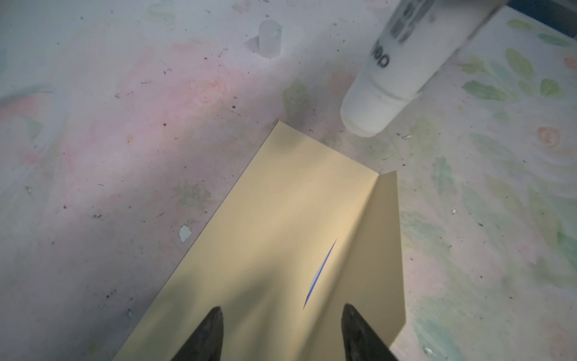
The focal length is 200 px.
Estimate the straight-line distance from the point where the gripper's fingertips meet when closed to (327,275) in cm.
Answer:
7.2

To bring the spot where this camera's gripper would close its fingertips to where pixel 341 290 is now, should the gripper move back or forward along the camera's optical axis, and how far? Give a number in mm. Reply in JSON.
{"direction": "forward", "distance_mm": 51}

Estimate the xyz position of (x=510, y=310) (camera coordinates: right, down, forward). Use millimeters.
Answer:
(177, 81, 155)

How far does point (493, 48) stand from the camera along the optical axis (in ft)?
0.888

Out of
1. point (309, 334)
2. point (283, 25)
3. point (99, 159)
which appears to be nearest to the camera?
point (309, 334)

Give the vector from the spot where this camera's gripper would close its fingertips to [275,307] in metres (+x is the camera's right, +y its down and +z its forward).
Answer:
(-0.003, 0.023, 0.051)

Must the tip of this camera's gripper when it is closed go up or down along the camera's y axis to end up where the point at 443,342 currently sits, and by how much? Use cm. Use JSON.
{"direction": "down", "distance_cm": 4.6}

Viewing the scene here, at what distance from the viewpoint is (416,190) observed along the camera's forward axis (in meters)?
0.187

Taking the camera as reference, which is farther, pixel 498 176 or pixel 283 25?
pixel 283 25

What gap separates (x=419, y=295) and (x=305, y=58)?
256mm

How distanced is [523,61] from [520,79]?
36mm

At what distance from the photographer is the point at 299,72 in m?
0.235

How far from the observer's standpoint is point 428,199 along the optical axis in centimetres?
18.4

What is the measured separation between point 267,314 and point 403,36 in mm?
156

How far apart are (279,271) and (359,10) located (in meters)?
0.345

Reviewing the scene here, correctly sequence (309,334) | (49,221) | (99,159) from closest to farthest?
1. (309,334)
2. (49,221)
3. (99,159)

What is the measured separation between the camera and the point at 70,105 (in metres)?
0.202

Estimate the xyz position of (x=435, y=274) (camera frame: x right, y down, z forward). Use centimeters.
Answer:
(12.4, 5.7, 16.1)

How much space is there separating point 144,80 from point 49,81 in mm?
95

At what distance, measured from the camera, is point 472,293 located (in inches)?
6.20

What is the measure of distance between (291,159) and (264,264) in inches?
3.58

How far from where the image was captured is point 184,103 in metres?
0.210

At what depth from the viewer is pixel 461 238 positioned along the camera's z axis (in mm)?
173

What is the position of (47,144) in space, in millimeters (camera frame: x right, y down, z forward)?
(-214, -47, 186)

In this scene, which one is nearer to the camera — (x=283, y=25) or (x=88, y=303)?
(x=88, y=303)

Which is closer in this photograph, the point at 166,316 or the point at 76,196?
the point at 166,316

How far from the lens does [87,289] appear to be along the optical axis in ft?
0.475
